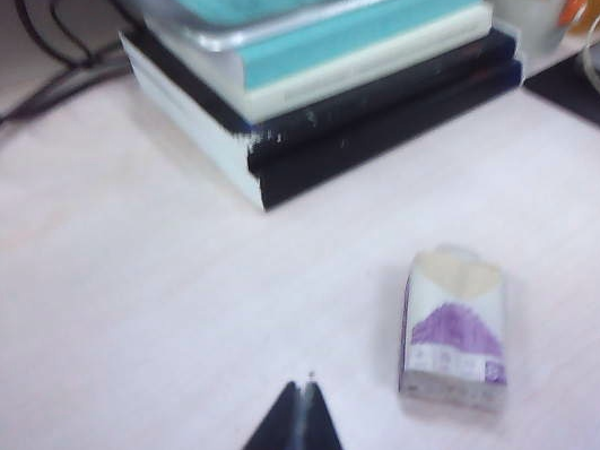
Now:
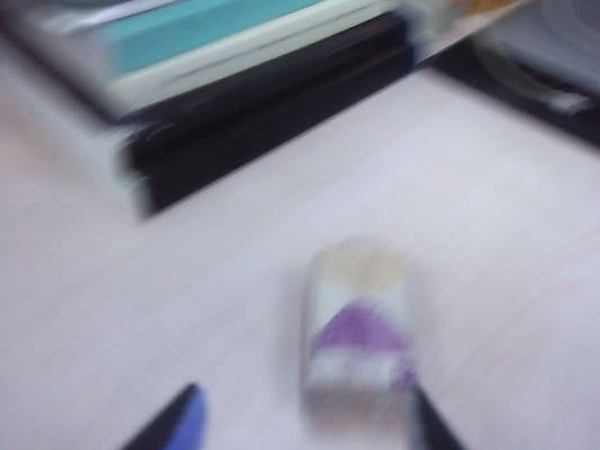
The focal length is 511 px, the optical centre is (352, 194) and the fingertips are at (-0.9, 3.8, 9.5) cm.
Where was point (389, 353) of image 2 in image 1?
[482, 353]
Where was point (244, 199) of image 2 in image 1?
[352, 200]
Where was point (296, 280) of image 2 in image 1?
[397, 277]
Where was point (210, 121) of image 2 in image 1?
[328, 129]
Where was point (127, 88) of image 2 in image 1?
[260, 98]
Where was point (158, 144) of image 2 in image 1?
[284, 146]
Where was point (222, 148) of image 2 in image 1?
[335, 153]
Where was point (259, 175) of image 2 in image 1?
[366, 179]
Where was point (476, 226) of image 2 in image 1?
[571, 244]
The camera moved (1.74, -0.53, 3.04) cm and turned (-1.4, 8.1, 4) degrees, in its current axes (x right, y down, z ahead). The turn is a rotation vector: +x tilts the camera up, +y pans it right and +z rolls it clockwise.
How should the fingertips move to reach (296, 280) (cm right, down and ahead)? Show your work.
Match in image 1: (397, 277)
Lens distortion: small
Corrected for the turn = (397, 277) rotated by (1.4, -8.1, -4) degrees = (330, 263)
Disparity in x = 330 − 296 = 34 px
Pixels from centre = 330 − 352 = -22 px
Depth = (focal length × move right − pixels from centre × move ahead) / disparity = (511 × 1.74 − (-22) × 3.04) / 34 = (889.14 − (-66.88)) / 34 = 956.02 / 34 = 28.1 cm
Right of the camera = (x − centre x) × depth / focal length = (296 − 352) × 28.1 / 511 = -3.1 cm
Down from the camera = (y − centre y) × depth / focal length = (280 − 194) × 28.1 / 511 = 4.7 cm
Offset = (right, down, depth) − fingertips = (-3.1, 4.7, 28.1) − (-0.9, 3.8, 9.5) = (-2.2, 0.9, 18.6) cm
Would closing now pinch that exact spot? no
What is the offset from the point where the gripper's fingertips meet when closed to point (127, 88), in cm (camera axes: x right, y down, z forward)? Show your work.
Match in image 1: (260, 98)
Lens distortion: small
Corrected for the turn = (260, 98) rotated by (1.4, -8.1, -4) degrees = (175, 91)
Disparity in x = 175 − 127 = 48 px
Pixels from centre = 175 − 352 = -177 px
Depth = (focal length × move right − pixels from centre × move ahead) / disparity = (511 × 1.74 − (-177) × 3.04) / 48 = (889.14 − (-538.08)) / 48 = 1427.22 / 48 = 29.7 cm
Right of the camera = (x − centre x) × depth / focal length = (127 − 352) × 29.7 / 511 = -13.1 cm
Down from the camera = (y − centre y) × depth / focal length = (88 − 194) × 29.7 / 511 = -6.2 cm
Offset = (right, down, depth) − fingertips = (-13.1, -6.2, 29.7) − (-0.9, 3.8, 9.5) = (-12.2, -10.0, 20.2) cm
Would closing now pinch that exact spot? no
